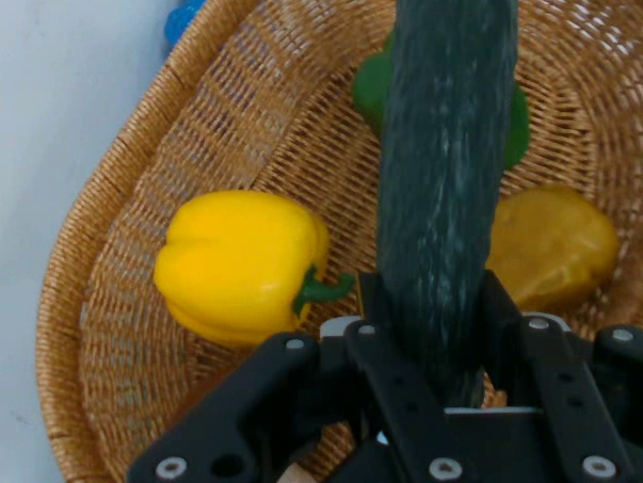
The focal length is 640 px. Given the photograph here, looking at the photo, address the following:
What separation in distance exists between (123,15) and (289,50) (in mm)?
182

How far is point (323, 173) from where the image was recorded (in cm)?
37.4

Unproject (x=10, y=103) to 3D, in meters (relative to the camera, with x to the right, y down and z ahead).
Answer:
(-0.197, -0.087, 0.412)

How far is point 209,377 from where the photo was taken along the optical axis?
350mm

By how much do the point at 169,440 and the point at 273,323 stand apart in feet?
0.64

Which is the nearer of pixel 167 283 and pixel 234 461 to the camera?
pixel 234 461

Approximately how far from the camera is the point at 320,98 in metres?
0.38

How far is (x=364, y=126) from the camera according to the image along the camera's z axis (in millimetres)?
373

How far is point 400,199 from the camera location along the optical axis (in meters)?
0.17

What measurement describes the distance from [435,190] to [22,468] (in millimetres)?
368

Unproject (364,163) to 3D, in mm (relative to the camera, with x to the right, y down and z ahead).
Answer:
(25, -45, 371)

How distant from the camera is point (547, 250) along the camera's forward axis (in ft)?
0.93

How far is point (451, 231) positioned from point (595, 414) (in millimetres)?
66

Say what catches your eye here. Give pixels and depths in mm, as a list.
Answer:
- darker yellow-orange vegetable (552, 247): 282 mm
- green bell pepper (373, 84): 291 mm
- yellow bell pepper (243, 264): 303 mm
- cucumber (446, 173): 162 mm
- basket (122, 225): 343 mm

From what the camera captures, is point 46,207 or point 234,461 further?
point 46,207

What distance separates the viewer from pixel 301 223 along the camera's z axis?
1.021ft

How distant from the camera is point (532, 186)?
1.096 ft

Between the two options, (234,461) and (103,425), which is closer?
(234,461)
